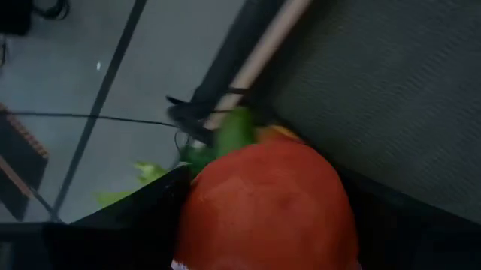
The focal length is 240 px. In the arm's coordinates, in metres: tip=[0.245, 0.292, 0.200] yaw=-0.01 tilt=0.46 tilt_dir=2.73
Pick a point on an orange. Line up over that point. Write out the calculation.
Orange: at (262, 202)
Where the gripper would land: (264, 179)
Offset right in the image ≈ 0.011 m
Offset up in the image ≈ 0.005 m, after correcting for the viewing angle (in raw pixels, the point is below the landing spot)
Image right, in the arm's axes = (cos(yaw), sin(yaw)) = (cos(-0.01), sin(-0.01)) = (1.000, -0.010)
Image up, in the arm's axes = (-sin(yaw), cos(yaw)) = (0.010, 1.000)
Move = offset right * image right + offset up * image up = 0.011 * (1.000, -0.010) + 0.005 * (0.010, 1.000) = (0.011, 0.005) m
Goal = tip + move = (0.245, 0.292) + (0.011, 0.005) = (0.256, 0.297) m
Length of the move = sqrt(0.011^2 + 0.005^2) = 0.012 m
Lined up before the move (within 0.02 m)? 0.012 < 0.02, so yes
